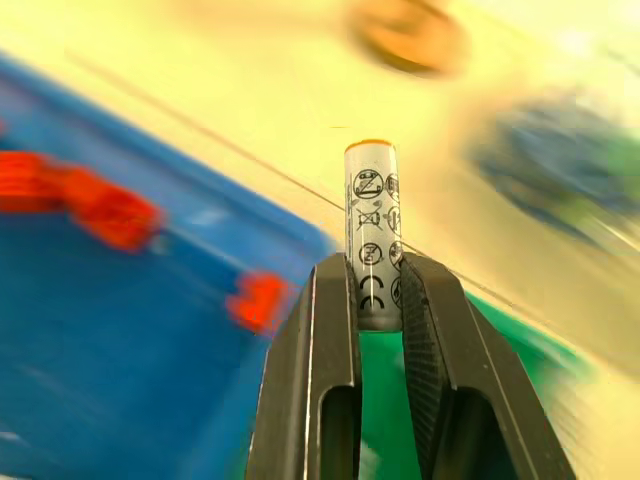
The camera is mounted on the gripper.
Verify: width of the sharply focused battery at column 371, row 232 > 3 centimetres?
No
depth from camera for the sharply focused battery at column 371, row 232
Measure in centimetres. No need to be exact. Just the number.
10
